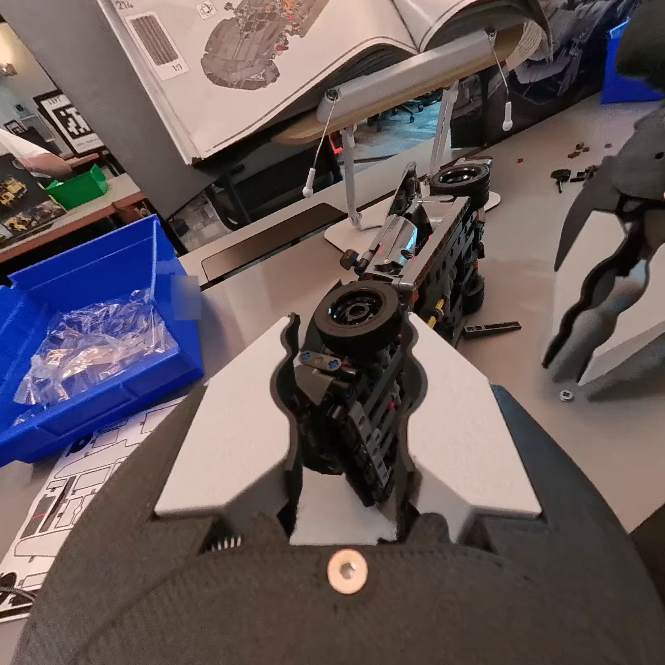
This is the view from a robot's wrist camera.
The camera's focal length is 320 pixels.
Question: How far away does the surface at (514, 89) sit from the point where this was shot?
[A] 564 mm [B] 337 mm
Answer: [A] 564 mm

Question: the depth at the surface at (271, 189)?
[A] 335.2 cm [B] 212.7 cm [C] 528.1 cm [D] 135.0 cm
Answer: [D] 135.0 cm

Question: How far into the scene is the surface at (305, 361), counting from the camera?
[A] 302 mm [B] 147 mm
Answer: [B] 147 mm

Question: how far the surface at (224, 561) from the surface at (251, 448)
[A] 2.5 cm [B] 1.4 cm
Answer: [A] 2.5 cm

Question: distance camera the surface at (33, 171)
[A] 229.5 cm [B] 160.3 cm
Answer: [B] 160.3 cm

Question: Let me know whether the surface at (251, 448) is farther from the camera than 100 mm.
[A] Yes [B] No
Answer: [B] No

